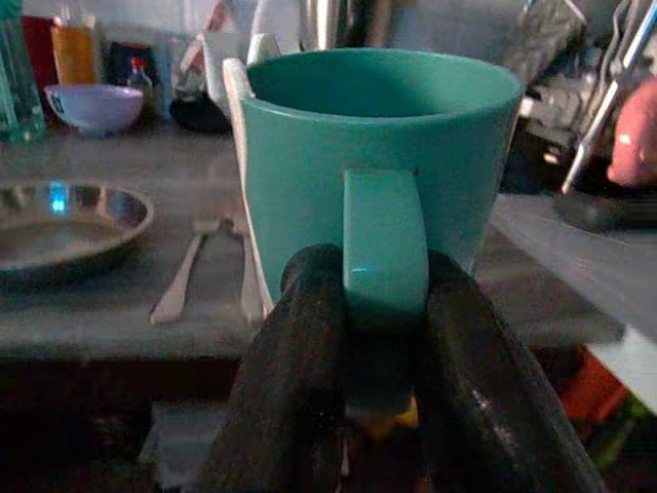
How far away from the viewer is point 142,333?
247 millimetres

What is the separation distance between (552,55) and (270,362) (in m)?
0.81

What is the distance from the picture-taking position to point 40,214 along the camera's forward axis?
1.134 ft

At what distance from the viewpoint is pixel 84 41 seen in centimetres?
71.1

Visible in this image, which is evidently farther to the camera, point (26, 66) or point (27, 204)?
point (26, 66)

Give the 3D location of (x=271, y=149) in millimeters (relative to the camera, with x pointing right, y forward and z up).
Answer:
(-13, 94, 20)

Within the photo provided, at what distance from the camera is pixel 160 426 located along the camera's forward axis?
0.71m

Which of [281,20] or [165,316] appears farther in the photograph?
[281,20]

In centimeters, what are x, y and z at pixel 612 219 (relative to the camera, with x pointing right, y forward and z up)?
(31.4, 45.7, 2.3)

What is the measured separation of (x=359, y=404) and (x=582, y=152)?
64.8cm

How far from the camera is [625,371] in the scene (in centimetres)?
29.6

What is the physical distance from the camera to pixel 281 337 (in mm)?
63

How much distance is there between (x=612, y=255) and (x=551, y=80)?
1.345 ft

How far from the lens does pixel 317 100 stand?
0.527 feet

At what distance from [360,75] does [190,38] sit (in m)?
0.71

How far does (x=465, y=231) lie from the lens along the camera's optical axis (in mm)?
109

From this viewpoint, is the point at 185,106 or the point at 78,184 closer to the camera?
the point at 78,184

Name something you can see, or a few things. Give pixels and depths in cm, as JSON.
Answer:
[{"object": "teal ceramic mug", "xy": [384, 164], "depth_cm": 8.4}]
